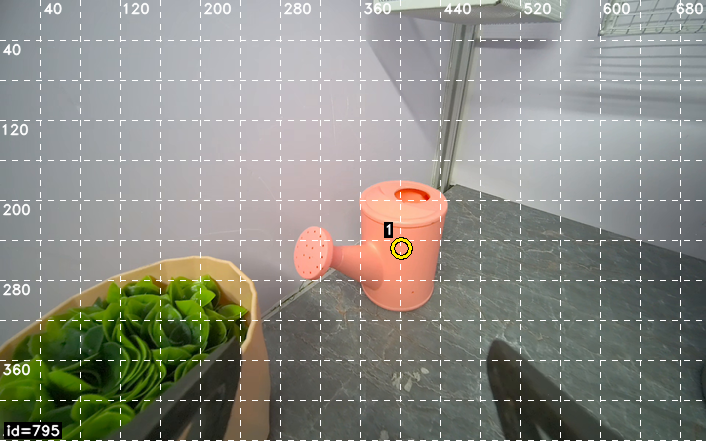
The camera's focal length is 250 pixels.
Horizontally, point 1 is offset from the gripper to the right.
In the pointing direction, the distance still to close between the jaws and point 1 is fifteen centimetres.
